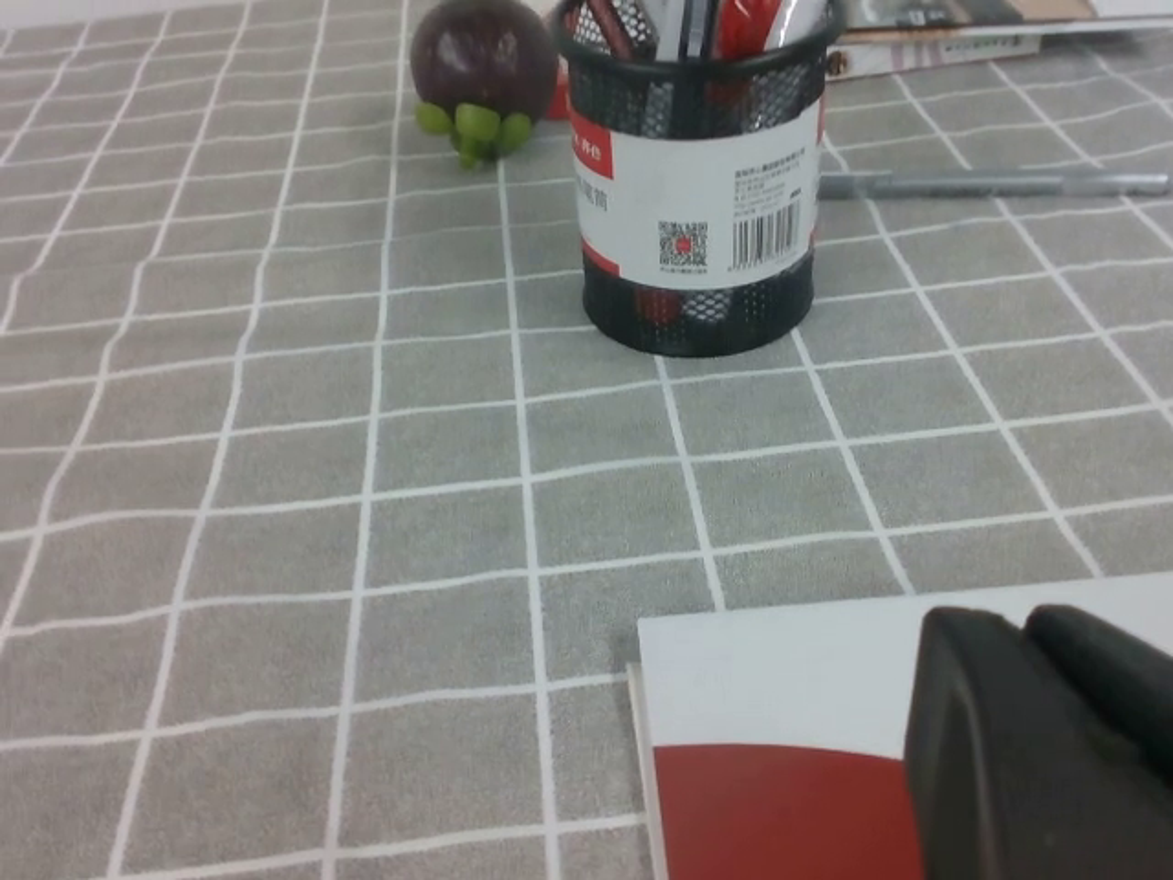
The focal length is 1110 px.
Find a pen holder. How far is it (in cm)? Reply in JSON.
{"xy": [697, 202], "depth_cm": 34.0}
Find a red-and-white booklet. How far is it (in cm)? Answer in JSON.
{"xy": [789, 734], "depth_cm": 25.5}
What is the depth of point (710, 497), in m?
0.322
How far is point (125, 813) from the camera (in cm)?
25.8
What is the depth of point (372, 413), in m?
0.366
